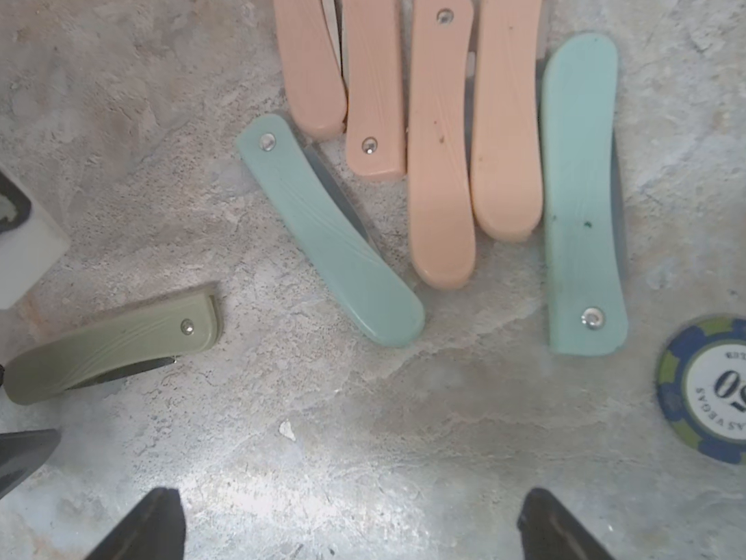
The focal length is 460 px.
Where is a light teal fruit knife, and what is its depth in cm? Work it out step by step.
Pixel: (322, 222)
Edges: (252, 122), (408, 342)
Size in pixels = √((408 - 252)² + (342 - 122)²) = 270 px
Actual size ≈ 9.7 cm
Distance from the camera = focal length × actual size / size in pixels = 460 × 9.7 / 270 = 16.5 cm
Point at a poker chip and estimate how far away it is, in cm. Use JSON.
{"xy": [738, 387], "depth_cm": 13.6}
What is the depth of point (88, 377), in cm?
19.1
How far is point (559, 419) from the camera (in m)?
0.150
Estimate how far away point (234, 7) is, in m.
0.197
